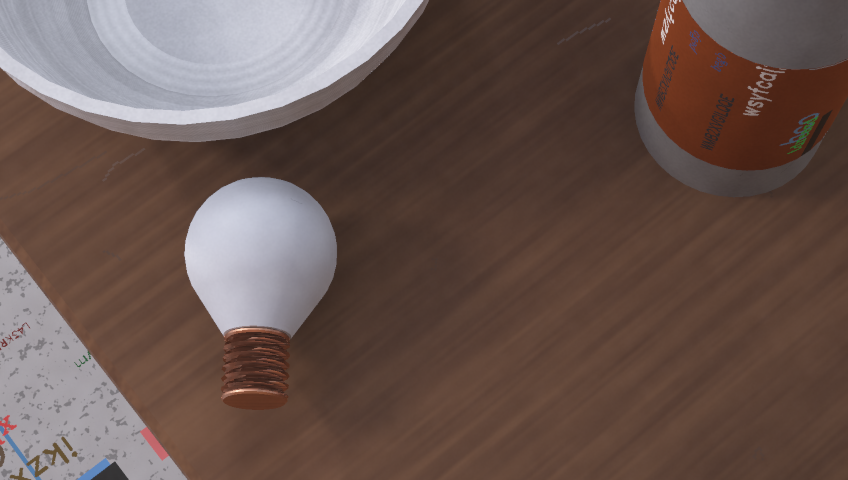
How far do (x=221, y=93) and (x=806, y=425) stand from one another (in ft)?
0.49

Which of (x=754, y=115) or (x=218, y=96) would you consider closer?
(x=754, y=115)

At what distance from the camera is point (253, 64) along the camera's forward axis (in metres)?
0.35

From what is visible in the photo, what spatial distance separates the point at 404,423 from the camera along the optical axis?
32.8 centimetres

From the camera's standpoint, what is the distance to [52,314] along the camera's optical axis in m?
1.05

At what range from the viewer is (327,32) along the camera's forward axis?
35.7 cm

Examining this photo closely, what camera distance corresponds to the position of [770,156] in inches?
12.86

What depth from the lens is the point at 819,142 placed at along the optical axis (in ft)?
1.11

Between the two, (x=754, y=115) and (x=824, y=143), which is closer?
(x=754, y=115)

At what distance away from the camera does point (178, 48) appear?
35.7 centimetres

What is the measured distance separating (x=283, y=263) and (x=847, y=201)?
13.0cm

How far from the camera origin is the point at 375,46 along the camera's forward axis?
310 mm

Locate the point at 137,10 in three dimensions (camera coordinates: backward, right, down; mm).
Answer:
(-360, -67, -54)

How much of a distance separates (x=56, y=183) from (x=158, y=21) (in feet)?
0.15

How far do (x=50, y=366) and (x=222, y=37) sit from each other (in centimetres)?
72.0

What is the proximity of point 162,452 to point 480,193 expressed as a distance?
708mm

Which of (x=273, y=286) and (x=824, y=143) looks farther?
(x=824, y=143)

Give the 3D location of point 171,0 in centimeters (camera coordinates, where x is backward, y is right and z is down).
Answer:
(-36.1, -5.9, -5.6)

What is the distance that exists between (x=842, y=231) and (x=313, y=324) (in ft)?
0.39

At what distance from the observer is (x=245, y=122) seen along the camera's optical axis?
12.14 inches

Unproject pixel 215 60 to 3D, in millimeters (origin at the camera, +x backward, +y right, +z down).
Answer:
(-355, -48, -41)
